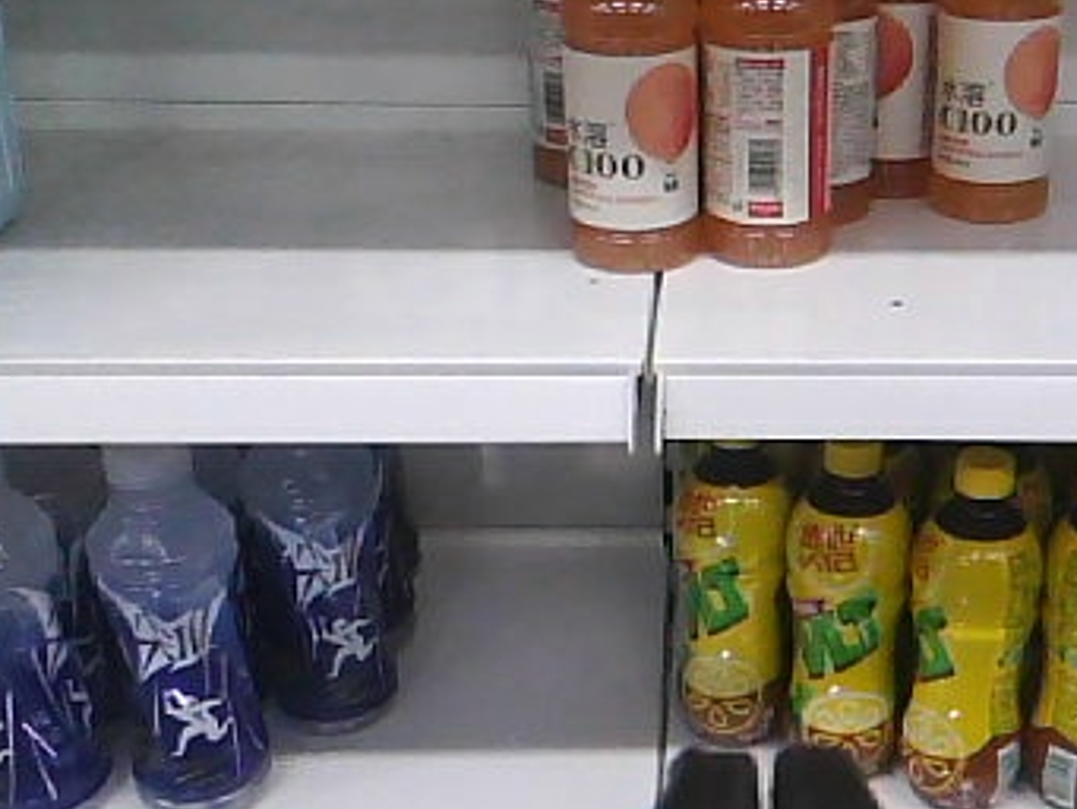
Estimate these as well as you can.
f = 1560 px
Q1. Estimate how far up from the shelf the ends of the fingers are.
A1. approximately 204 mm

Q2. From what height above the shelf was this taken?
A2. approximately 290 mm

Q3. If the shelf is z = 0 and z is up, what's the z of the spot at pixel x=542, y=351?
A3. approximately 0 mm

